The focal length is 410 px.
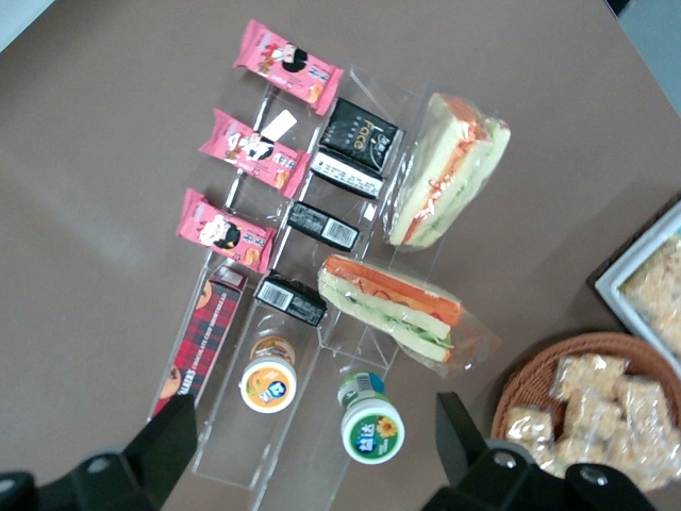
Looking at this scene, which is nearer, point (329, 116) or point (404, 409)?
point (329, 116)

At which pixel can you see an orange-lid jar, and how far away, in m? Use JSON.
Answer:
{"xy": [267, 384], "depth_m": 0.405}

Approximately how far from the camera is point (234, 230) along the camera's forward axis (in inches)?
18.96

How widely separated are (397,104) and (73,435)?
2.098ft

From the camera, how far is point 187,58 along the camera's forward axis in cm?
51.2

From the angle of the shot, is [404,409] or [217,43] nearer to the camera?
[217,43]

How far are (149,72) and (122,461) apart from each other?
21.02 inches

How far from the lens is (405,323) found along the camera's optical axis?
349 millimetres

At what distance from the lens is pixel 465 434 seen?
0.359ft

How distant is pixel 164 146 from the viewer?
1.722 feet

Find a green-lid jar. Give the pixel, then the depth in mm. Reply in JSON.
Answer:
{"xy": [371, 427], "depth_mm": 355}

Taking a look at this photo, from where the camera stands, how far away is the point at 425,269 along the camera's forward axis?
1.896 feet

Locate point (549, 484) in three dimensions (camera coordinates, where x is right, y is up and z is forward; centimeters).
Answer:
(4.7, -5.3, 9.4)

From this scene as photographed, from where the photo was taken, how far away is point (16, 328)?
54.2cm

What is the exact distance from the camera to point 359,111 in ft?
1.395

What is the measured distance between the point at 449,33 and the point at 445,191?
308mm

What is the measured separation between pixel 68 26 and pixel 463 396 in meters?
0.721

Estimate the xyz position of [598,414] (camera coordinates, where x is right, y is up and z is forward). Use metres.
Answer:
(0.349, -0.219, 0.559)

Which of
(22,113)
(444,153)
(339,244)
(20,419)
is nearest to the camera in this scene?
(444,153)
